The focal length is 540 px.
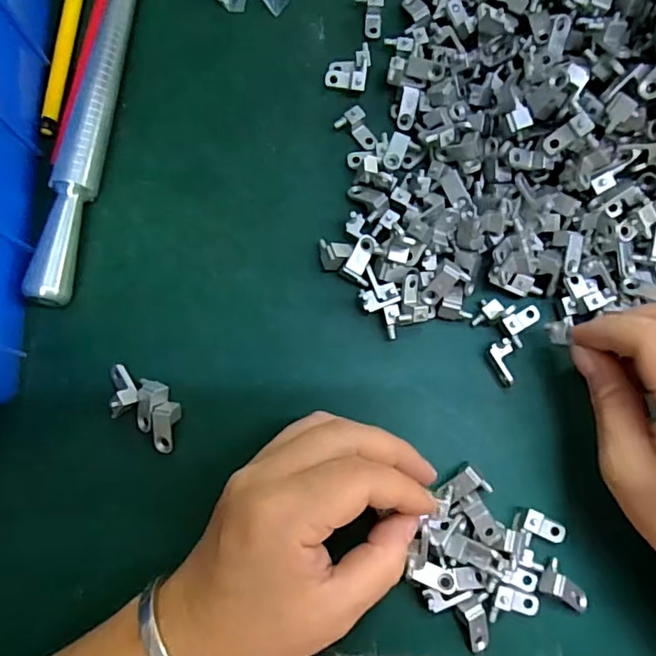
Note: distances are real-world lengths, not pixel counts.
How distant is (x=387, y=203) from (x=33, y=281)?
18.3 centimetres

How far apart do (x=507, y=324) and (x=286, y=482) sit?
0.468 feet

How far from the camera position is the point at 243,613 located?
194 millimetres

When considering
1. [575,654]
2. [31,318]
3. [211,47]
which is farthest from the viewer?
[211,47]

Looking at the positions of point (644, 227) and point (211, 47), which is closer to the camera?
point (644, 227)

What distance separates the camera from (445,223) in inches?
11.10

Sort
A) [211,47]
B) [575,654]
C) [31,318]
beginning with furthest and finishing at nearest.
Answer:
[211,47]
[31,318]
[575,654]

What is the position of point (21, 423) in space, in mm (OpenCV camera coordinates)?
(-154, 48, 272)

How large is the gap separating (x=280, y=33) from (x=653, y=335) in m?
0.258

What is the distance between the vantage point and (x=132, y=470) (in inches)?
10.35

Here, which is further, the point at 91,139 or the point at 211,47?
the point at 211,47

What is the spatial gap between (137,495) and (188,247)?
0.418 ft

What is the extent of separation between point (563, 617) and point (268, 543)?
0.536 ft

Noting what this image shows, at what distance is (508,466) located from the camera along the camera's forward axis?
0.274 m

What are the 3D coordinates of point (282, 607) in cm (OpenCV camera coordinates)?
(-1.6, 10.1, 19.4)

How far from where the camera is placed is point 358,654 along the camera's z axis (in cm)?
25.4

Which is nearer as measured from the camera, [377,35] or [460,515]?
[460,515]

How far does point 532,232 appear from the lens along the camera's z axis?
0.941 ft

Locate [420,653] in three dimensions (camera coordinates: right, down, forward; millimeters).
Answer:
(44, 153, 255)

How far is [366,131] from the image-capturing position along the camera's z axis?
30.5 cm

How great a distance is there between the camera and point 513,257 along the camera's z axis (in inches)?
10.87

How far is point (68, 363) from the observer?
279 mm

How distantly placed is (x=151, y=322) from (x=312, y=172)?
0.391 feet
